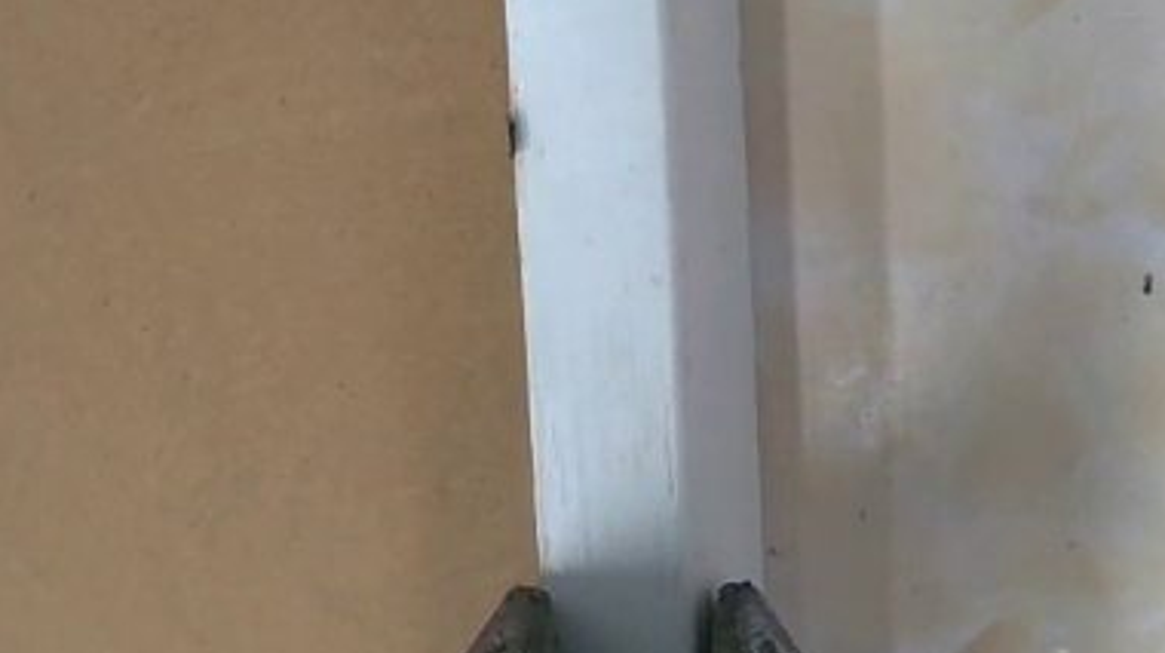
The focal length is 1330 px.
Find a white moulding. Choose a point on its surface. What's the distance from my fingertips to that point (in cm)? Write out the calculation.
Where the fingertips would meet: pixel (643, 621), depth ~ 14.9 cm
White moulding: pixel (620, 154), depth ~ 13.6 cm
Forward = object depth - fingertip depth = 13.6 - 14.9 = -1.3 cm
Right of the fingertips ~ -0.2 cm
Down from the fingertips ~ -4.9 cm
Distance = sqrt(forward**2 + right**2 + down**2) = sqrt((-1.3)**2 + (-0.2)**2 + (-4.9)**2) = 5.1 cm
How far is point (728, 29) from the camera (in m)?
0.145
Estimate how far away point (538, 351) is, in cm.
14.1
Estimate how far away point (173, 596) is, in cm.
17.7
